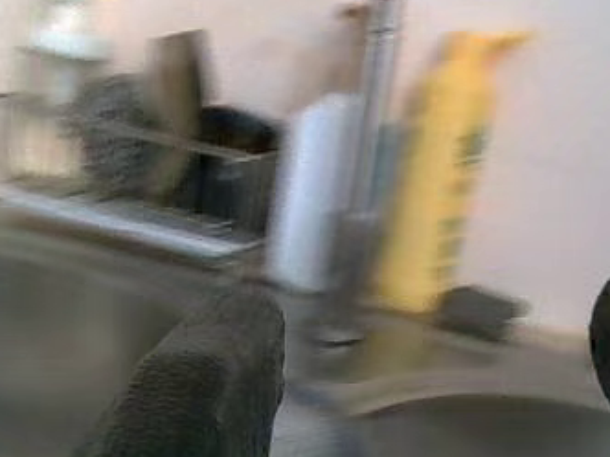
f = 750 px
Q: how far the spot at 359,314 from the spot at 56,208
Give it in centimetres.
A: 21.3 centimetres.
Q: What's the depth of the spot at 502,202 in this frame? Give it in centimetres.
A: 49.9 centimetres.
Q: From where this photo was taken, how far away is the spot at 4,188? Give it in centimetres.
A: 52.1 centimetres.
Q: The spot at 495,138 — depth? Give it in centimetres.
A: 49.3 centimetres.
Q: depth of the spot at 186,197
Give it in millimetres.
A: 492 millimetres.
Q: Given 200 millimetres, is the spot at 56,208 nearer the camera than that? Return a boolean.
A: False
